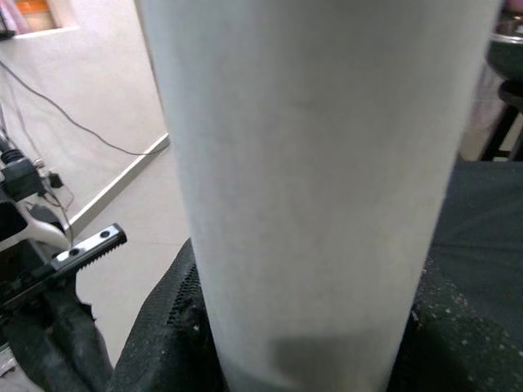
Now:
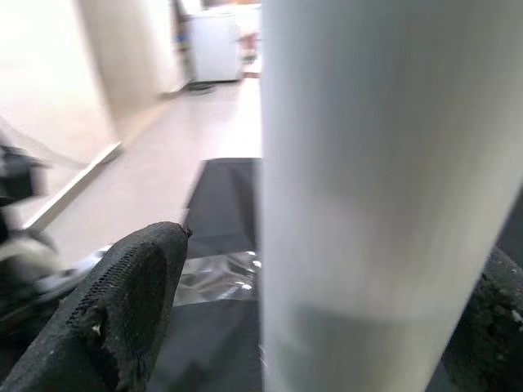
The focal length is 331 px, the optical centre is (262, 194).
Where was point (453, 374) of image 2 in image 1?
on the gripper
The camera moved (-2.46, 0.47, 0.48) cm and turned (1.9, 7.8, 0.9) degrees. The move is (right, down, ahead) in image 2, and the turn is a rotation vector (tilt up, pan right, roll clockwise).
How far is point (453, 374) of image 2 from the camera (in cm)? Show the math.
Same point in image 1: it moves with the camera, so can't triangulate
Estimated depth ≈ 7.1 cm
